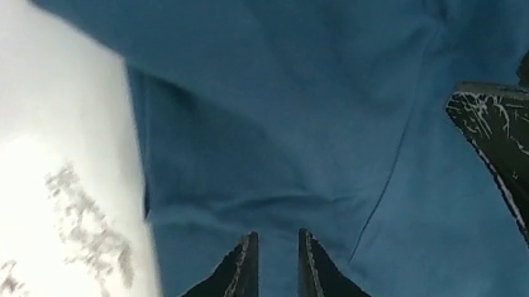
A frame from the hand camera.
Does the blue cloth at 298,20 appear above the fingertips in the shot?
yes
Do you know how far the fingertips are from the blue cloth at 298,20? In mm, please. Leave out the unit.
106
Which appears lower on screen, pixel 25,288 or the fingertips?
pixel 25,288
